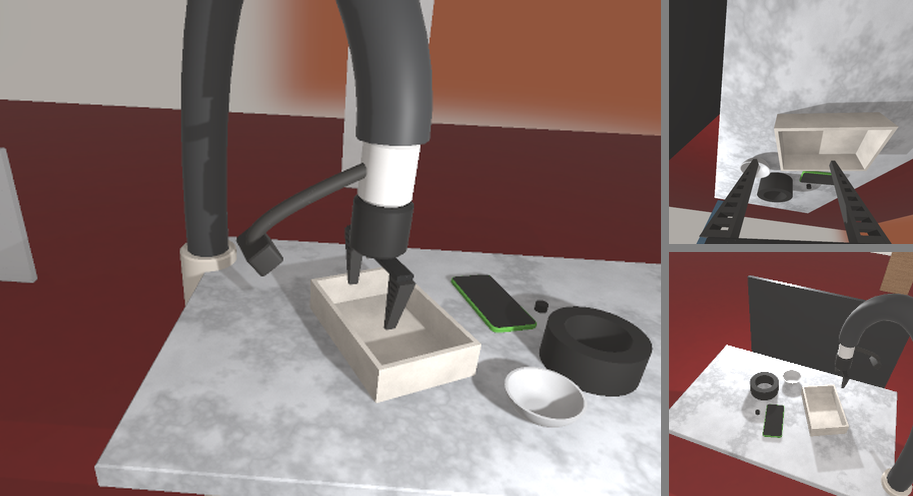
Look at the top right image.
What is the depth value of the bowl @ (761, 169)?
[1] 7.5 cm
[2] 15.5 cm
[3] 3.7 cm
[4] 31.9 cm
4
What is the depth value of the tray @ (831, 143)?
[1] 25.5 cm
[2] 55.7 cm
1
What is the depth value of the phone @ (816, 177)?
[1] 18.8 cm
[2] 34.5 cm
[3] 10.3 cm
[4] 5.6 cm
2
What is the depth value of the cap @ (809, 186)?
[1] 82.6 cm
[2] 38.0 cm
2
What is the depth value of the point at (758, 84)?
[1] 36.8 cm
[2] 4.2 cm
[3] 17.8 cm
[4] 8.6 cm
3
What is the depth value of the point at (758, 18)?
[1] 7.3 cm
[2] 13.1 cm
2
